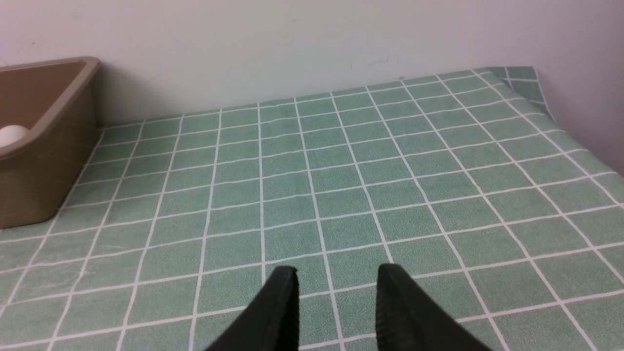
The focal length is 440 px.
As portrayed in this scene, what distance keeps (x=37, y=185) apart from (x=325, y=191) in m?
0.25

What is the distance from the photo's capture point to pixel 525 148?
1.414ft

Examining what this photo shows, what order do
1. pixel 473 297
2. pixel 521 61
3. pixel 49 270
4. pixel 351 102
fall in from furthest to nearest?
1. pixel 521 61
2. pixel 351 102
3. pixel 49 270
4. pixel 473 297

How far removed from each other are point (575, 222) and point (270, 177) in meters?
0.26

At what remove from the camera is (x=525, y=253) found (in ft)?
1.05

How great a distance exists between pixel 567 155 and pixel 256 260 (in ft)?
0.99

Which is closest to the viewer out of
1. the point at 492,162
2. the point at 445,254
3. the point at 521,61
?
the point at 445,254

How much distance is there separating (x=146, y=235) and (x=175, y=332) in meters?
0.12

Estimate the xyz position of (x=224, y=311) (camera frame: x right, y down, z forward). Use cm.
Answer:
(-6.6, 8.8, 30.4)

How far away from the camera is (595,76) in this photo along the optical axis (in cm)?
63.1

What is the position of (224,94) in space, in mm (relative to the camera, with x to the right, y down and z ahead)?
(-126, -115, 571)

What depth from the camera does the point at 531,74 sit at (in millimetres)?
596

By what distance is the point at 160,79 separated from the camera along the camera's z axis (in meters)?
0.55

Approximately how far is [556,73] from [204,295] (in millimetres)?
563

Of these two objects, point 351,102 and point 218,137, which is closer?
point 218,137

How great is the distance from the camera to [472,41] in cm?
57.7

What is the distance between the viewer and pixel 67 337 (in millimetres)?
299

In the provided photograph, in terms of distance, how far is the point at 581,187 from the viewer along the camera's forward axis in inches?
14.81

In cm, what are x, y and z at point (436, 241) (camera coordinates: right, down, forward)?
(8.8, 4.4, 33.9)

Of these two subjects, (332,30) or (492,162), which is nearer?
(492,162)

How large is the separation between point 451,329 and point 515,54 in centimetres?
60.0

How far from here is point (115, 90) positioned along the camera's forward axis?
0.55 meters
